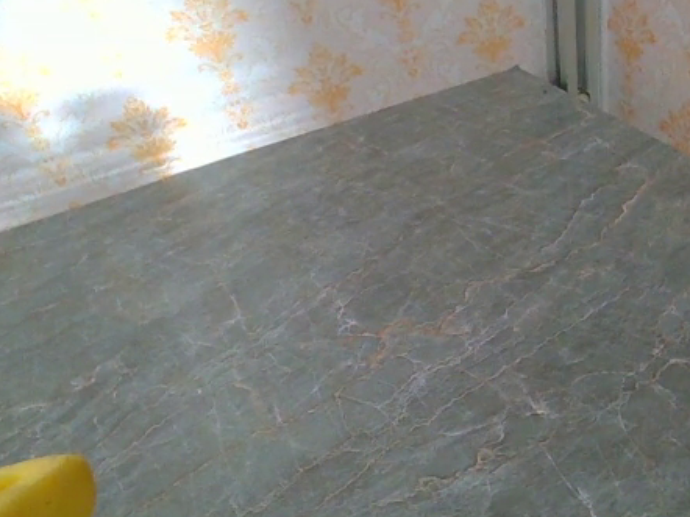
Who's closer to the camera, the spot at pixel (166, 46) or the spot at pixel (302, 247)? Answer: Pretty sure it's the spot at pixel (302, 247).
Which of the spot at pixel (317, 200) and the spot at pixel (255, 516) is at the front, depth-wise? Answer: The nearer one is the spot at pixel (255, 516).
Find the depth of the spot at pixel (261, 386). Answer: Maybe 0.274m.
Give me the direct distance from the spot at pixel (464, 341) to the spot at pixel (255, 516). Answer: They're about 0.110m apart.
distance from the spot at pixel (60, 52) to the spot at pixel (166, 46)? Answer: ~0.070m
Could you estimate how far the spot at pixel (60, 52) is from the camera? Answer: Around 0.437m.
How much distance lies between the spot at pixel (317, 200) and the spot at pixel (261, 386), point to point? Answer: Around 0.159m.
